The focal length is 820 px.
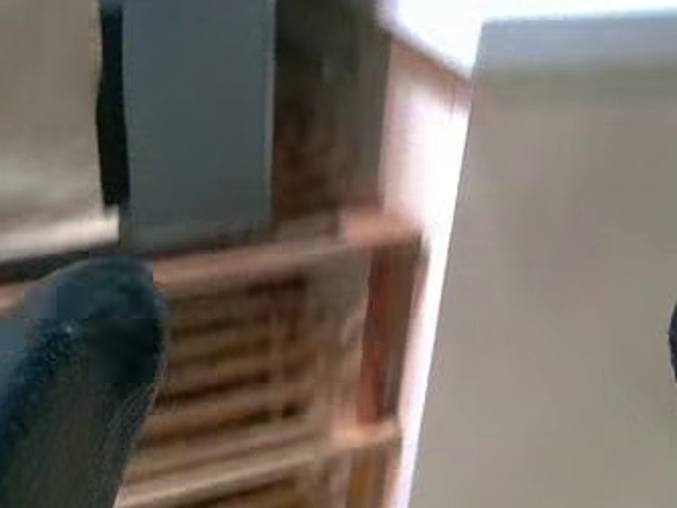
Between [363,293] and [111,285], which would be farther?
[363,293]

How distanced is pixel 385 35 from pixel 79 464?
0.508m

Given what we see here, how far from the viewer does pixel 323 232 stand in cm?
57.9

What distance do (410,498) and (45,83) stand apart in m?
0.464

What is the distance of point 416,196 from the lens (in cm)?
57.3

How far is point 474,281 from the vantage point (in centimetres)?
57.8

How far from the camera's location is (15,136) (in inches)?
16.98

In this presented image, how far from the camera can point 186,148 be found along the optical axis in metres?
0.494

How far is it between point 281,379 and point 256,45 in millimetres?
336

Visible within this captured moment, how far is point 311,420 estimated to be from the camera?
2.317 feet

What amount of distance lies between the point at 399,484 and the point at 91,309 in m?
0.659

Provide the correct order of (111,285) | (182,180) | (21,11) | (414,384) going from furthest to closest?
(414,384) → (182,180) → (21,11) → (111,285)

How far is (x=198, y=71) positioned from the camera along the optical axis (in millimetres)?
469

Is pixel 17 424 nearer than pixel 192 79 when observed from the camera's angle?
Yes

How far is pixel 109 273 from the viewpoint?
91 millimetres

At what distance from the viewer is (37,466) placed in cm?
6.8

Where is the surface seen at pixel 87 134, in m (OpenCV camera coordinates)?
(-0.138, -0.066, 0.450)

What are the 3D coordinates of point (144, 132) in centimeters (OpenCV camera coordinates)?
(-11.2, -7.0, 47.3)

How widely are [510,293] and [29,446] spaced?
552 mm

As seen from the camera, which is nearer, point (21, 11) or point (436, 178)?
point (21, 11)

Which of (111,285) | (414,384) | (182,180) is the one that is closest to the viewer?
(111,285)

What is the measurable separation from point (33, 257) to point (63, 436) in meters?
0.430

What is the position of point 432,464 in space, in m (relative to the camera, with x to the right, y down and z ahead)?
(0.078, 0.176, 0.691)
